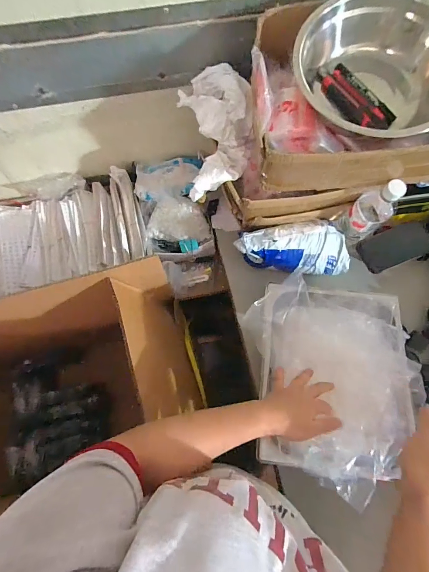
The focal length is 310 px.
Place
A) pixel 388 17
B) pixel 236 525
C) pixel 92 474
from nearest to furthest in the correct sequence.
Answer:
pixel 236 525, pixel 92 474, pixel 388 17

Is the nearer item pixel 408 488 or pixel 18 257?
pixel 408 488

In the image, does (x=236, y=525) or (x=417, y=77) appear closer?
(x=236, y=525)

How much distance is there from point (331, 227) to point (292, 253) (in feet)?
0.36

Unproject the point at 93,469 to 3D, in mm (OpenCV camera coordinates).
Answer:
(-119, 181, 305)

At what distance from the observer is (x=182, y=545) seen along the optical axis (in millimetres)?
227

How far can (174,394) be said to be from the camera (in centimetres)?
58.2

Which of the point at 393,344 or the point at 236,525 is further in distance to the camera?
the point at 393,344

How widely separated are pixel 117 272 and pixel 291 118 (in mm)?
407

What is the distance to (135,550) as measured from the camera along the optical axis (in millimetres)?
211

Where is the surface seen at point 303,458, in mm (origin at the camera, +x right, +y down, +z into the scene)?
(139, 269, 481)

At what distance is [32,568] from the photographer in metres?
0.18

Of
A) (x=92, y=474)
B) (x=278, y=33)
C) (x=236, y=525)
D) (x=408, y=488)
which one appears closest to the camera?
(x=236, y=525)

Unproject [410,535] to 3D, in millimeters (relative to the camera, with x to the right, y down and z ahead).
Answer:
(233, 297, 368)

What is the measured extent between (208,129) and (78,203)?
382 millimetres

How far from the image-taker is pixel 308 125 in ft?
1.63

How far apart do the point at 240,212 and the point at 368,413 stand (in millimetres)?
435

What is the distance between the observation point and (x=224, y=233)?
0.77 meters

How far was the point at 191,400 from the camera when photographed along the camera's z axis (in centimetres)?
63.3

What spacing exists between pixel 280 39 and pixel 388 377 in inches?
24.86

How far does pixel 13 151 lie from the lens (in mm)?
671

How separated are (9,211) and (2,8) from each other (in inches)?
16.15

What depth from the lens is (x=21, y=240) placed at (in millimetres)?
725
